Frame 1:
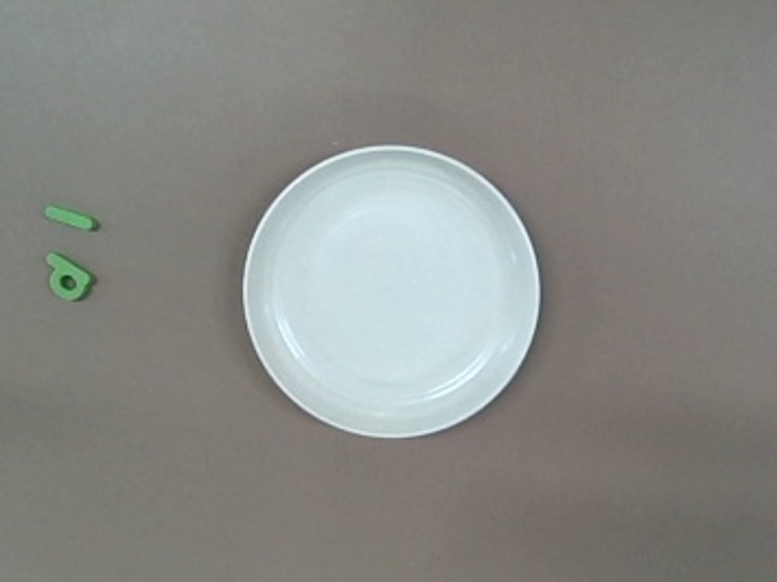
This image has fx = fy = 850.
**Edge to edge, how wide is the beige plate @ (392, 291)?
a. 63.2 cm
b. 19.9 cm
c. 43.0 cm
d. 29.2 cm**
b

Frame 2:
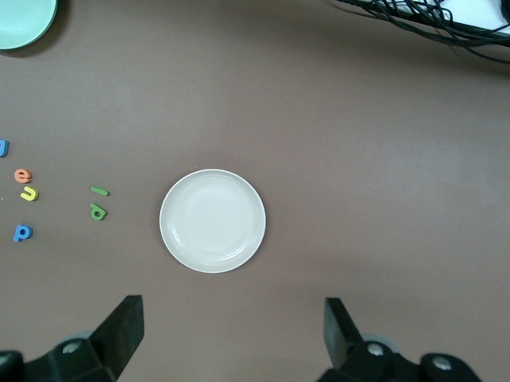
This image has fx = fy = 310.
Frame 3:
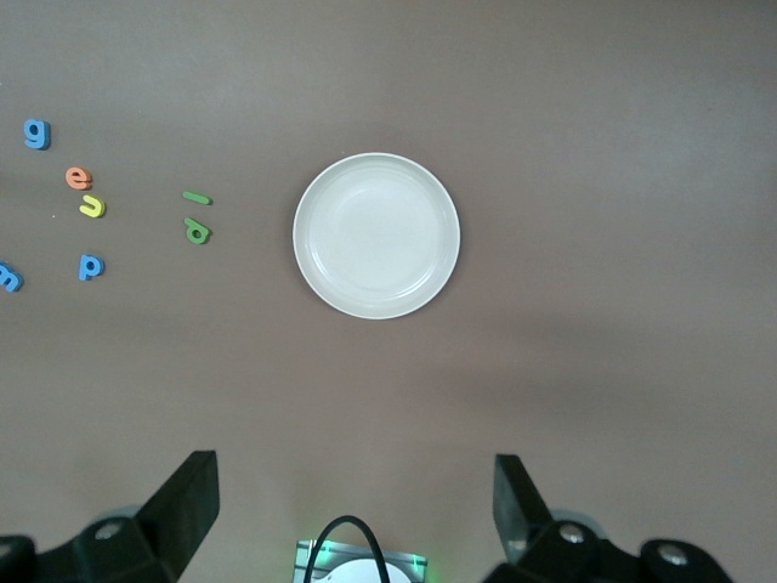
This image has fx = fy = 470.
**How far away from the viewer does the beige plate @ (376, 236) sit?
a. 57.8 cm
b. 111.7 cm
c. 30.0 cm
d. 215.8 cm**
a

